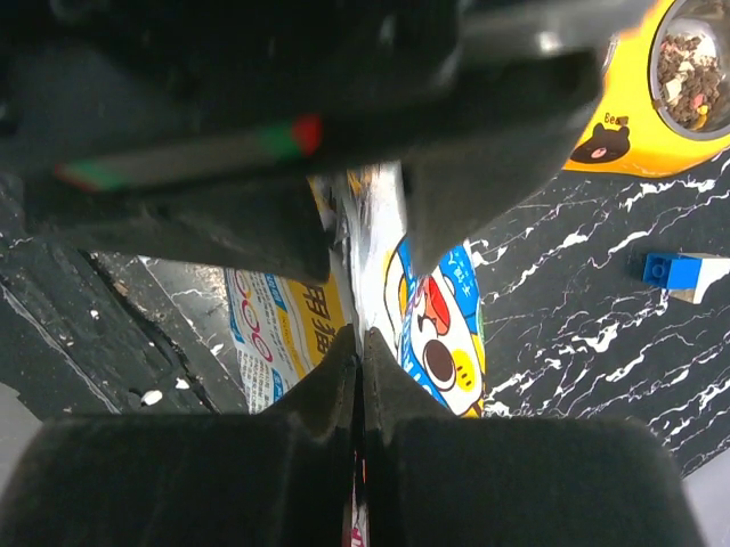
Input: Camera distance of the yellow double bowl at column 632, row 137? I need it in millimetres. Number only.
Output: 389
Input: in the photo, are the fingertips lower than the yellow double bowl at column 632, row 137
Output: yes
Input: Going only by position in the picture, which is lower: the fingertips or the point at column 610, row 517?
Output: the point at column 610, row 517
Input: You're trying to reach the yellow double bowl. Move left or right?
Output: right
